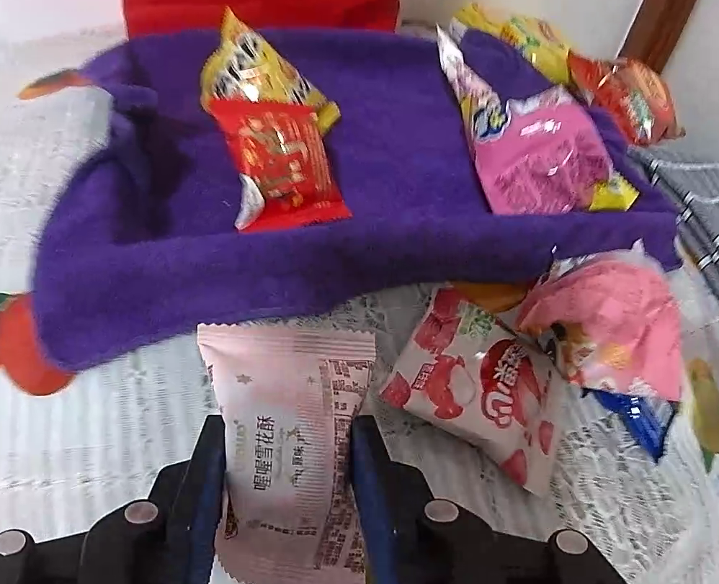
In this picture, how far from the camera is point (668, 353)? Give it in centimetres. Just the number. 13.8
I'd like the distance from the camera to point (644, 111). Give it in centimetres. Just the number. 37.3
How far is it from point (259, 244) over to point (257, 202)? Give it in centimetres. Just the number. 4.8
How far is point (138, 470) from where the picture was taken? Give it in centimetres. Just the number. 12.8
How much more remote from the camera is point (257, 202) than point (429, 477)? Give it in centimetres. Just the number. 4.0
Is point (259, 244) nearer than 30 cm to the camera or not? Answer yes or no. yes
